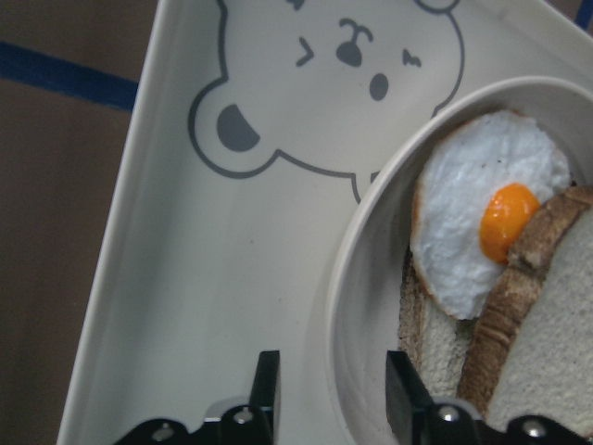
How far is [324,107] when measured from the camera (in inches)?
6.62

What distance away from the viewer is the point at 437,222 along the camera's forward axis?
0.176 metres

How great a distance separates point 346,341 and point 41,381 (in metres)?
0.121

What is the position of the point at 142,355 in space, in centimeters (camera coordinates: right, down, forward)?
(-5.8, 4.8, 15.8)

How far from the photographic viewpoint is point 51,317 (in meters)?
0.143

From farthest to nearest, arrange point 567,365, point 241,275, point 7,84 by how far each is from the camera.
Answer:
point 567,365 → point 241,275 → point 7,84

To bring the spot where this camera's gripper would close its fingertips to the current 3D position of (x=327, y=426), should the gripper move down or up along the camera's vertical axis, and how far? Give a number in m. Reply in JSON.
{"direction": "down", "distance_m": 0.039}

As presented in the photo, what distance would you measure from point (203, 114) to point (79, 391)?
0.104m

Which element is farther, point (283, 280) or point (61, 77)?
point (283, 280)

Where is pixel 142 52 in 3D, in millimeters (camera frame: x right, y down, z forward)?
(-51, -56, 139)

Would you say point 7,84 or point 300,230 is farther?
point 300,230

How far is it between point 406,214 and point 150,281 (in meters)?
0.112

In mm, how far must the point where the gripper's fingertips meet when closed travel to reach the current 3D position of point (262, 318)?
37

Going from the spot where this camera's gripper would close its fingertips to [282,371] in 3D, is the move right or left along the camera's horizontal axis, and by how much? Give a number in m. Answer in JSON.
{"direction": "left", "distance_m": 0.020}

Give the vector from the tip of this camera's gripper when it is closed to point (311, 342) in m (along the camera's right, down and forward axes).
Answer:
(-0.007, -0.005, 0.029)

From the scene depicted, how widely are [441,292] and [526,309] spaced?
33mm

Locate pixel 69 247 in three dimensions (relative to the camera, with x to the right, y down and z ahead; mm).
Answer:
(-76, 8, 141)

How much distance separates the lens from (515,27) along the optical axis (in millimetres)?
199

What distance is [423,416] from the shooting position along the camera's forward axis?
0.116 metres

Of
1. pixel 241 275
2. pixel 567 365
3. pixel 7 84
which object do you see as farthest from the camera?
pixel 567 365

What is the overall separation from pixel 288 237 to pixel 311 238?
0.011 metres

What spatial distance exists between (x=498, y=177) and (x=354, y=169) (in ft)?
0.198

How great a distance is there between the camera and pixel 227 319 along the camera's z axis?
0.557 feet

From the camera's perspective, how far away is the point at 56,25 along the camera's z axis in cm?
12.8

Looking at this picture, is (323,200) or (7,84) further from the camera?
(323,200)

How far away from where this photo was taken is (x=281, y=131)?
0.534ft

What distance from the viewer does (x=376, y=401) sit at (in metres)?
0.215
